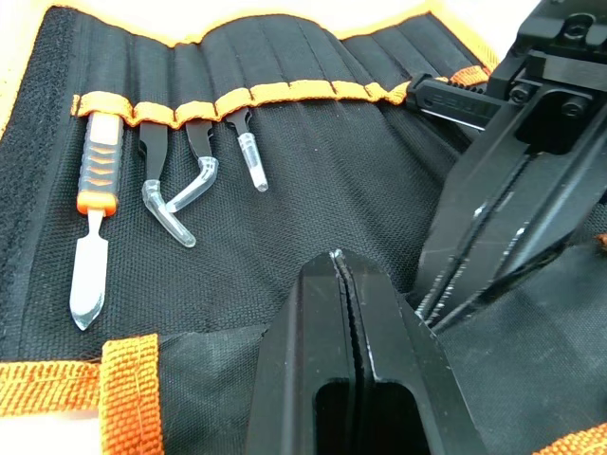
Q1. How far does the camera sit from the point at column 274, row 324? Round it. Reply in plain English.
A1. Along the camera's viewing axis, the point at column 274, row 324 is 7 cm out.

Q2. How far does the camera sit from the point at column 265, row 49? Round it. Reply in plain English.
A2. Along the camera's viewing axis, the point at column 265, row 49 is 16 cm out.

Q3. How far does the camera sit from the point at column 268, row 112? Round it. Reply in plain English.
A3. Along the camera's viewing axis, the point at column 268, row 112 is 14 cm out.

Q4. How far does the camera sit from the point at column 54, row 70? Round it. Reply in plain English.
A4. Along the camera's viewing axis, the point at column 54, row 70 is 13 cm out.

Q5. How far does the camera sit from the point at column 532, row 291? Round it. Reply in plain English.
A5. Along the camera's viewing axis, the point at column 532, row 291 is 10 cm out.

Q6. How far does the camera sit from the point at column 246, row 155? Round it. Reply in plain English.
A6. Along the camera's viewing axis, the point at column 246, row 155 is 12 cm out.

